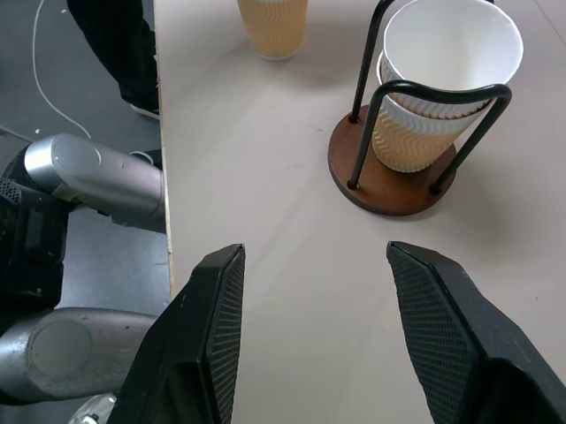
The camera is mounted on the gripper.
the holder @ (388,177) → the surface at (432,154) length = 4.4 cm
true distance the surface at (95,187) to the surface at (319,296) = 30.3 cm
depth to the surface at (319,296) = 25.9 cm
